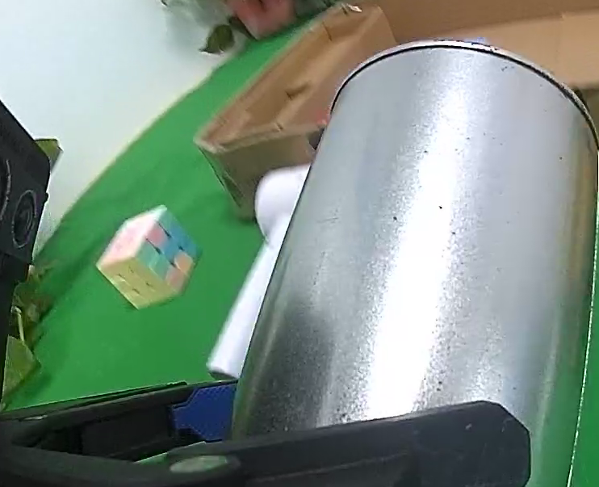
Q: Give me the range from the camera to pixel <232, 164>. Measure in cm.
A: 40.5 cm.
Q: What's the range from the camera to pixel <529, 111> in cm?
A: 10.4 cm.
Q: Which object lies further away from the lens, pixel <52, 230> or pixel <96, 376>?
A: Pixel <52, 230>.
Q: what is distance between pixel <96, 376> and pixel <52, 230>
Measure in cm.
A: 59.4 cm.
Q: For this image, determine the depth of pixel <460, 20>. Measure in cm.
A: 55.4 cm.
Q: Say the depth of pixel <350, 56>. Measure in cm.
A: 47.6 cm.
